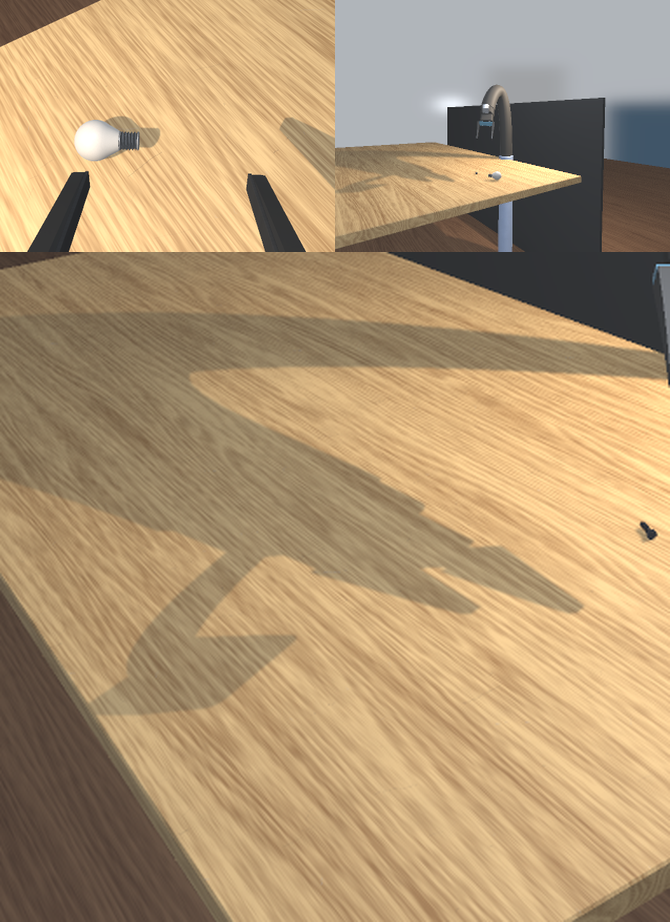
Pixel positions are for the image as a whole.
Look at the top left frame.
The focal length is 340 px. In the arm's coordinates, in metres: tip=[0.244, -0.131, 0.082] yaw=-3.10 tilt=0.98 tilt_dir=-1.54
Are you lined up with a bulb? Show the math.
Bulb: pixel (103, 140)
Spot straight below the gripper: (163, 245)
Error right in the picture: about -0.051 m
Error up in the picture: about 0.074 m
Picture right, in the arm's axes = (cos(yaw), sin(yaw)) = (cos(-3.10), sin(-3.10)) = (-0.999, -0.042)
Picture up, in the arm's axes = (-sin(yaw), cos(yaw)) = (0.042, -0.999)
Move = error right * picture right + error up * picture up = -0.051 * (-0.999, -0.042) + 0.074 * (0.042, -0.999) = (0.054, -0.072) m
New position = tip + move = (0.244, -0.131) + (0.054, -0.072) = (0.298, -0.203) m
Distance to move = sqrt(0.054^2 + (-0.072)^2) = 0.090 m
Lined up (within 0.02 m)? 0.090 >= 0.02, so no
